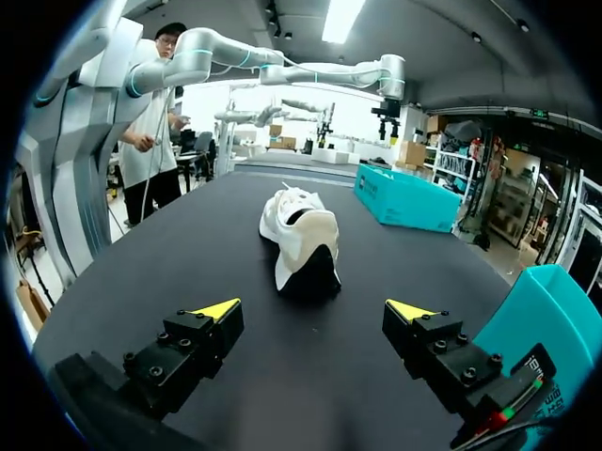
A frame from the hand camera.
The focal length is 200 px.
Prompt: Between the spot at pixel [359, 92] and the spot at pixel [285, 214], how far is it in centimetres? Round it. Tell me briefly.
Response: Roughly 510 centimeters.

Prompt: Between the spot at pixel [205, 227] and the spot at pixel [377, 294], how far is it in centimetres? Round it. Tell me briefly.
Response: Roughly 38 centimeters.

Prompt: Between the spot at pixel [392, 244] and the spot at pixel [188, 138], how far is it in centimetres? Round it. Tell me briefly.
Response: Roughly 511 centimeters.

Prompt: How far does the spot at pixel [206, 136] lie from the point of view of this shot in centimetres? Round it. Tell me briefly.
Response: Depth: 231 centimeters.

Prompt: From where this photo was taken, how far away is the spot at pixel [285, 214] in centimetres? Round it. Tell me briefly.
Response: Looks like 29 centimeters.

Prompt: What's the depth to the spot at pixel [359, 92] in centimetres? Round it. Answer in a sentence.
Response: It's about 391 centimeters away.

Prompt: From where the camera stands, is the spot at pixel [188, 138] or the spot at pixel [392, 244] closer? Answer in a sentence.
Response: It's the spot at pixel [392, 244].

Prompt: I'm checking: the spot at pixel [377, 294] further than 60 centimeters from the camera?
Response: no

